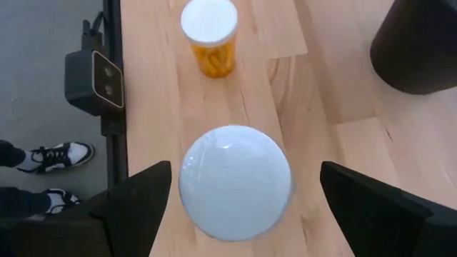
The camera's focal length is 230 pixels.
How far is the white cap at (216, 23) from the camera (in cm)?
18.1
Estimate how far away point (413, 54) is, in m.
0.176
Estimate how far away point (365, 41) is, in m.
0.239
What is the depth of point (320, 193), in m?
0.206
